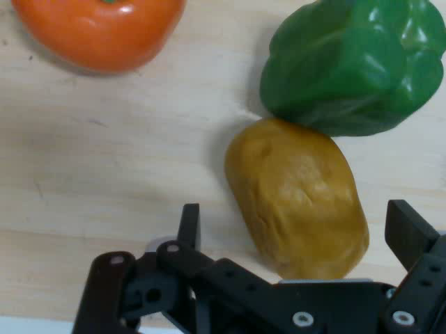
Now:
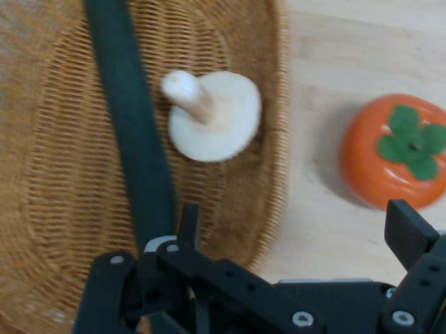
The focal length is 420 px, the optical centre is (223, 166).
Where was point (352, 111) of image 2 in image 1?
out of view
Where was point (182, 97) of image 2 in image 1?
out of view
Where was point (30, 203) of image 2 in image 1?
out of view
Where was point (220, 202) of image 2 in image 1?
out of view
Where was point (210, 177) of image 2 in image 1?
out of view
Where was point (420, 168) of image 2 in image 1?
out of view
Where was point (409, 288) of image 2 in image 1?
on the gripper
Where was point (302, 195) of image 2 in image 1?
out of view
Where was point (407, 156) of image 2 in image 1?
out of view
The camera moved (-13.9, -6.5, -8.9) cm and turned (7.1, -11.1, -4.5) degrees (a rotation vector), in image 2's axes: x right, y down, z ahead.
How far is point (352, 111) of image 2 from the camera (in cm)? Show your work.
Same point in image 1: out of view, so can't triangulate
Depth ≈ 35.7 cm
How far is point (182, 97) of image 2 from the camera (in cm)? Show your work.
Same point in image 1: out of view, so can't triangulate
Depth ≈ 28.4 cm
